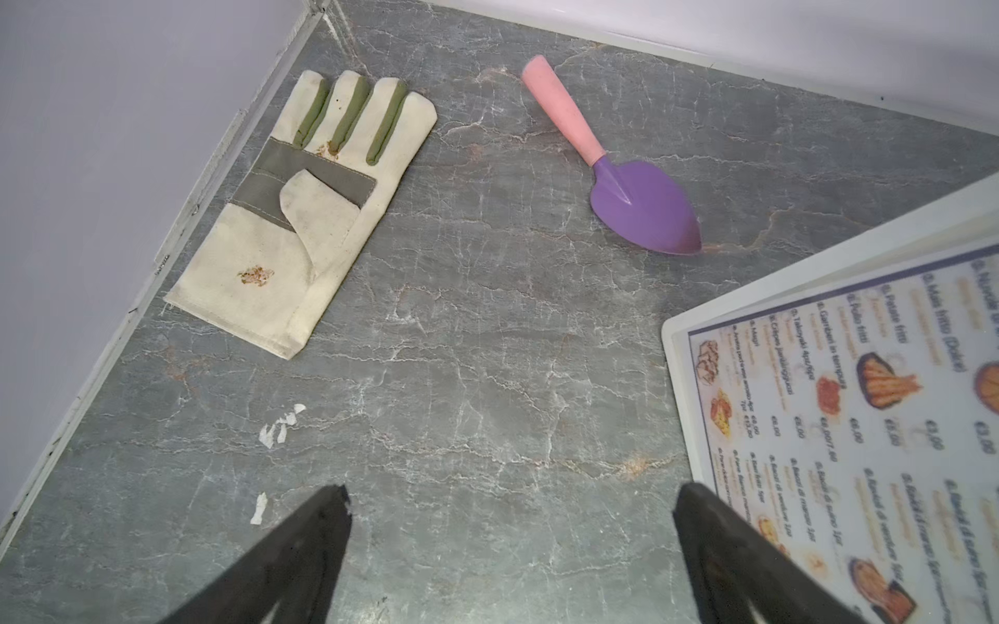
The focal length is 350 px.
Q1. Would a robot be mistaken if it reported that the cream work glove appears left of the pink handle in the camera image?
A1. No.

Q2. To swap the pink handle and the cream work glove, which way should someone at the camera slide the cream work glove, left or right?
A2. Right.

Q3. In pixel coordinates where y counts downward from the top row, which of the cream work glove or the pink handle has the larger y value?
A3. The cream work glove.

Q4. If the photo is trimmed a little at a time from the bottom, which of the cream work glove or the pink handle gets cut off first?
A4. The cream work glove.

